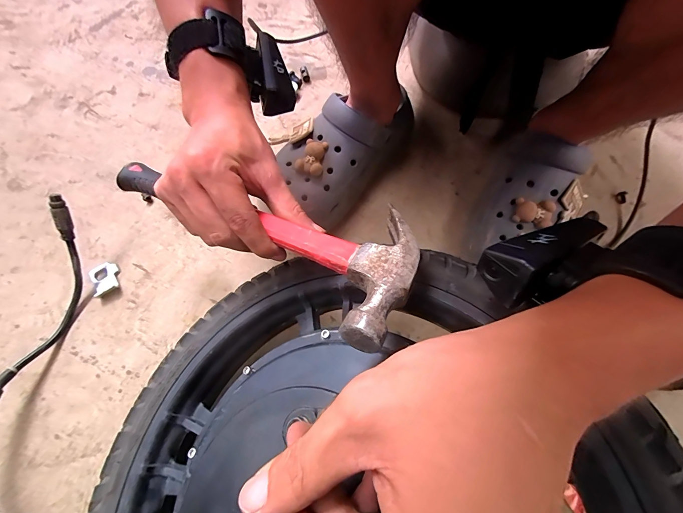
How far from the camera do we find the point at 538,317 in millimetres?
121

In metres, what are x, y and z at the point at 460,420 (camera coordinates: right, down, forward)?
(0.035, 0.049, 0.094)

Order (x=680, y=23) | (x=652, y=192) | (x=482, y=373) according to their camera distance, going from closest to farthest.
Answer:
(x=482, y=373)
(x=680, y=23)
(x=652, y=192)

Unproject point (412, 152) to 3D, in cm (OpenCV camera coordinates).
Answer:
(10.3, -15.1, 45.8)

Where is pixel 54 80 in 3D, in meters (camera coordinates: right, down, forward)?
(-0.441, -0.270, 0.487)

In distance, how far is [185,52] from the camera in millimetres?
242

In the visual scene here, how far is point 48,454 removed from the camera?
30.5cm

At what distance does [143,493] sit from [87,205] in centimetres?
34.7

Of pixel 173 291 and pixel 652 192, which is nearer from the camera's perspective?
pixel 173 291

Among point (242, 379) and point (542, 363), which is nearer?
point (542, 363)

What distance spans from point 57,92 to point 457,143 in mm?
603

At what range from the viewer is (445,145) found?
46.4 cm

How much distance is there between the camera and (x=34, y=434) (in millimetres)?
311

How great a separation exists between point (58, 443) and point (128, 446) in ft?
0.427

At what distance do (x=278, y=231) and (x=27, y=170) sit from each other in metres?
0.433

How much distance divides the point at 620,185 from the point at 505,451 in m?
0.519

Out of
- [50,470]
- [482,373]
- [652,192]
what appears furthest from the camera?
[652,192]

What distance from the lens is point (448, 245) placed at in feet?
1.333

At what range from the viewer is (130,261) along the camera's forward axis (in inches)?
15.00

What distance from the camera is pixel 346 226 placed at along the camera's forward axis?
0.412 m

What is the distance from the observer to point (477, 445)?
0.296 ft

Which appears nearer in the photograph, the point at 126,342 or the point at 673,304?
the point at 673,304

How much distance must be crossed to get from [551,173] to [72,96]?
26.24 inches
